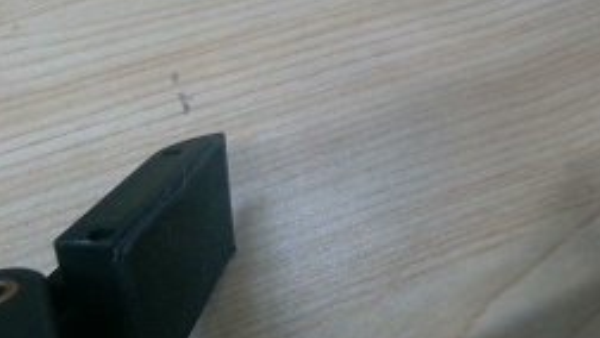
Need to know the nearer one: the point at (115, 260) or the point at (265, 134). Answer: point at (115, 260)
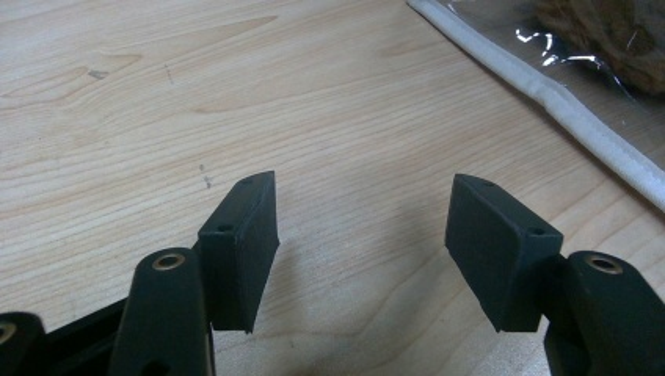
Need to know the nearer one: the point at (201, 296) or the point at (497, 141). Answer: point at (201, 296)
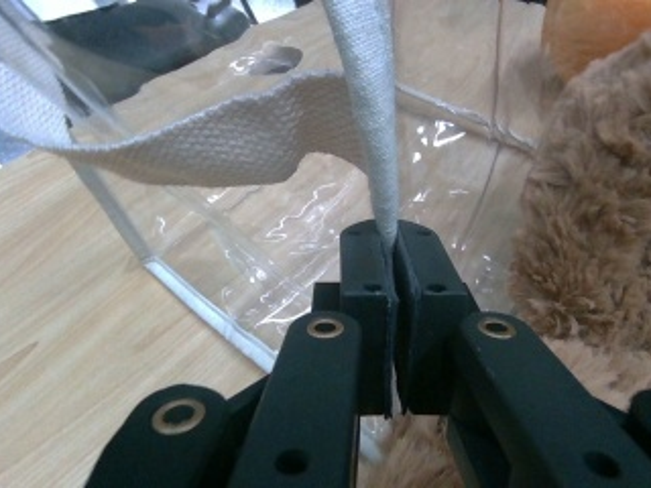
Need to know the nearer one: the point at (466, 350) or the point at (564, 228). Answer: point at (466, 350)
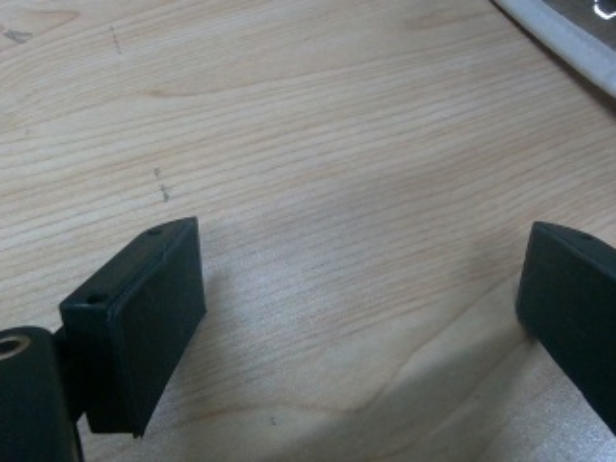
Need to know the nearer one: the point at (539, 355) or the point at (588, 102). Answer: point at (539, 355)
